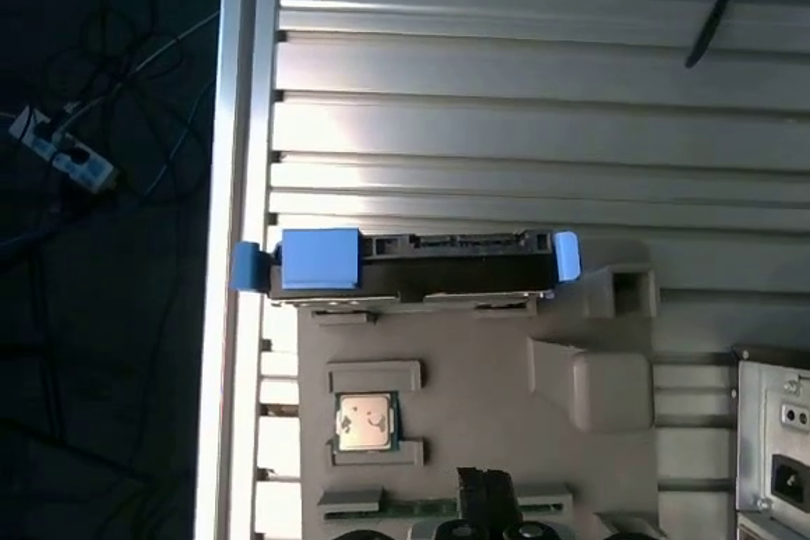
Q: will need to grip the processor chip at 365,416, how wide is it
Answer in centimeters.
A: 3.4
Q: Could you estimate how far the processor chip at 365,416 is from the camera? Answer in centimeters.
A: 32.6
